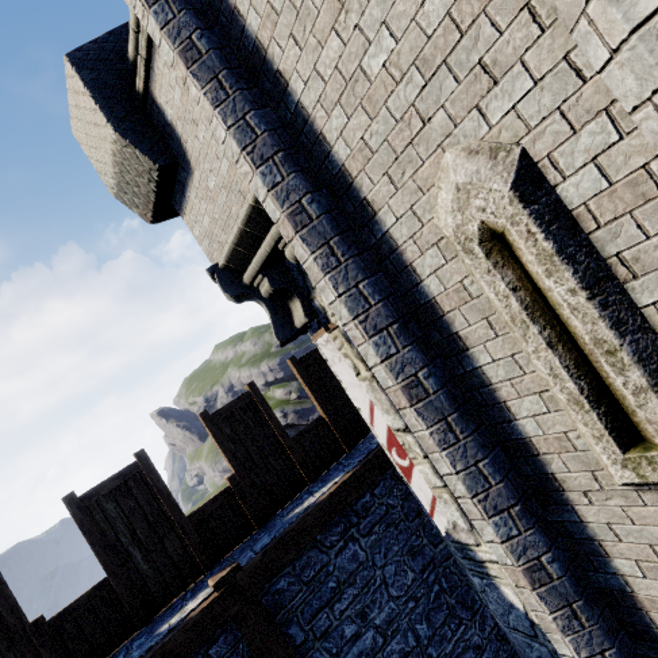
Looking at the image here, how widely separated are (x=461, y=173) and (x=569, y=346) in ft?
4.79

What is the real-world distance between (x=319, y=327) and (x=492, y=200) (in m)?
3.15

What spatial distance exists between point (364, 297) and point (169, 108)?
3300 mm

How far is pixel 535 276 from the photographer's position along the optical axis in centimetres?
301

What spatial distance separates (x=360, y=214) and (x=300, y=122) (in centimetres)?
107

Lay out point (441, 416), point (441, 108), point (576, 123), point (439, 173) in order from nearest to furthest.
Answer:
point (576, 123) < point (441, 108) < point (439, 173) < point (441, 416)

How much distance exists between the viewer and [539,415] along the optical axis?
3.65 meters

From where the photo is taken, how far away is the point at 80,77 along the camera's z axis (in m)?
5.26

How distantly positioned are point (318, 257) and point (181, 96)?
246cm

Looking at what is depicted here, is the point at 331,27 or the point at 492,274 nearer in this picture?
the point at 492,274

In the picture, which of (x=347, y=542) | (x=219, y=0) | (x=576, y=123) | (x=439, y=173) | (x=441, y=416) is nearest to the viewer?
(x=576, y=123)

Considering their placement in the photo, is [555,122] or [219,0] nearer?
[555,122]

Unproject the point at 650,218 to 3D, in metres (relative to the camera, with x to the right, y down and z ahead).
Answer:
(1.84, -0.64, 2.45)

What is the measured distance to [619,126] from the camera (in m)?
2.36

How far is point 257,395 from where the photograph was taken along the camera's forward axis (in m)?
7.58

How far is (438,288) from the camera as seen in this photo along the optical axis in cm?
384

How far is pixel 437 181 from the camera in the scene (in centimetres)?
335

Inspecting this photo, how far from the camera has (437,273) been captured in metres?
3.78

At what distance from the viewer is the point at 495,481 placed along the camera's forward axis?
153 inches

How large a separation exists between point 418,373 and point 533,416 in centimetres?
103

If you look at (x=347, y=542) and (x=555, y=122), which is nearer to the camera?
(x=555, y=122)

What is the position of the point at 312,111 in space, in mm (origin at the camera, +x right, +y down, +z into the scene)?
(-149, -2026, 3998)

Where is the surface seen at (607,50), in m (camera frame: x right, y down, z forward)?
(1.26, -1.26, 1.92)
